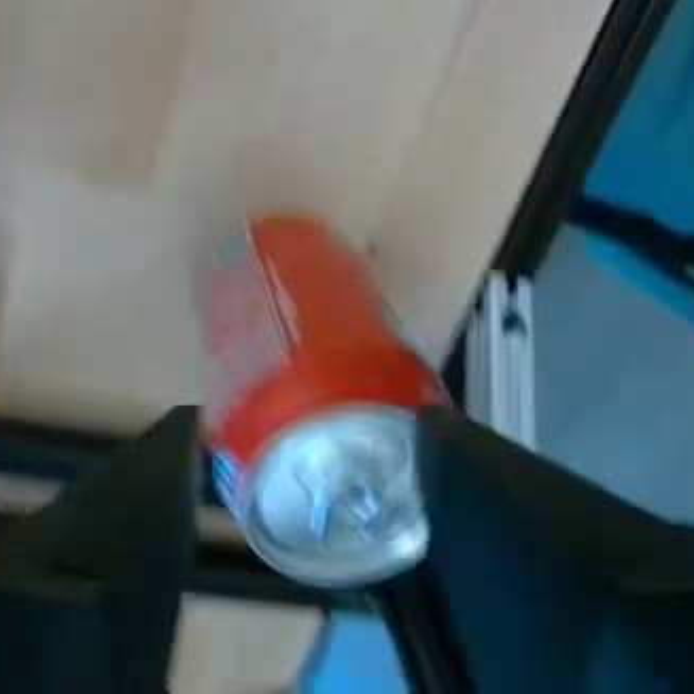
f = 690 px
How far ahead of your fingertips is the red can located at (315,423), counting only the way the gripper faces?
4.1 cm

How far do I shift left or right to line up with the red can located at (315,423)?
0.4 cm right

